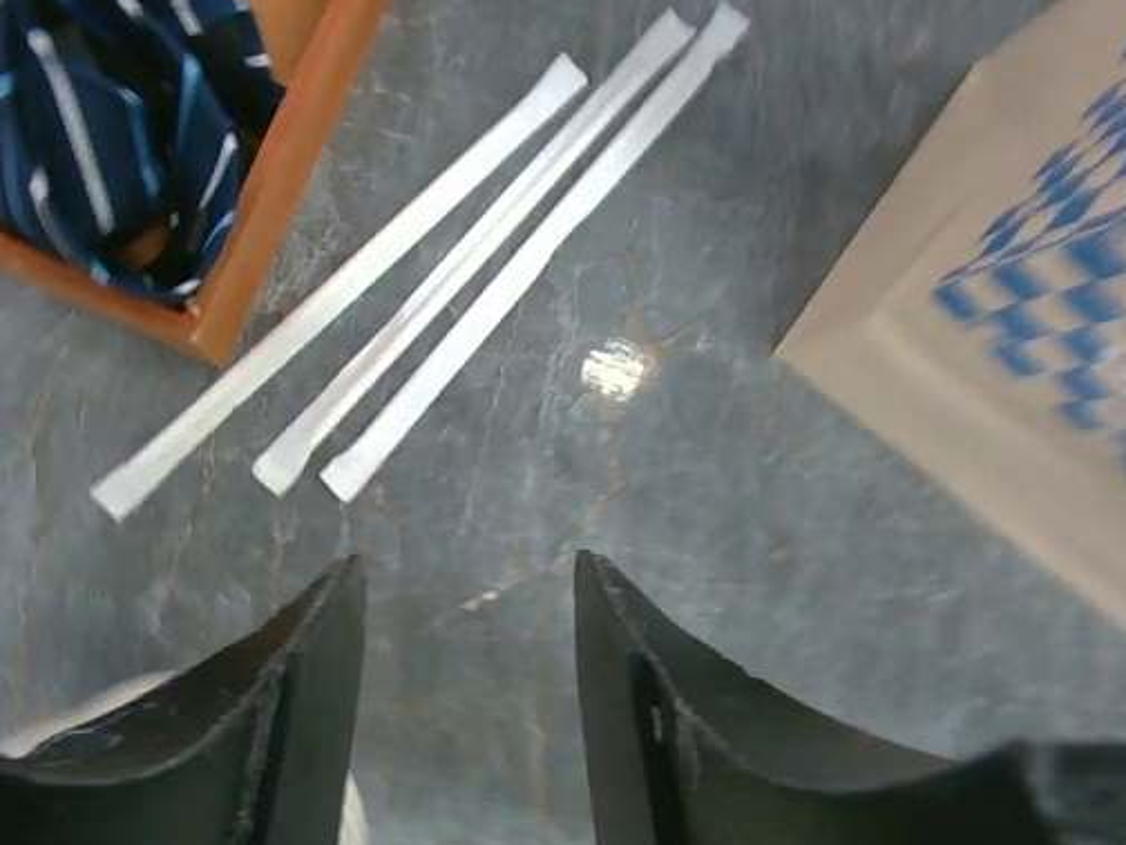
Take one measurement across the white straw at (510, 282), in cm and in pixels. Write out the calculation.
Actual size: about 24.7 cm
Edges: (333, 490), (739, 14)
Size in pixels = sqrt((739 - 333)^2 + (490 - 14)^2) = 626 px
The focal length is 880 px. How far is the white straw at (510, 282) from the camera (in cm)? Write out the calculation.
Distance from the camera = focal length * actual size / size in pixels = 880 * 24.7 / 626 = 34.7 cm
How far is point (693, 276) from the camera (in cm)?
33.9
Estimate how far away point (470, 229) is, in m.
0.330
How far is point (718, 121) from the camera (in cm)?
34.3
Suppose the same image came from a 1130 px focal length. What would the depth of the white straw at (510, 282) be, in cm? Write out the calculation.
Distance from the camera = focal length * actual size / size in pixels = 1130 * 24.7 / 626 = 44.6 cm
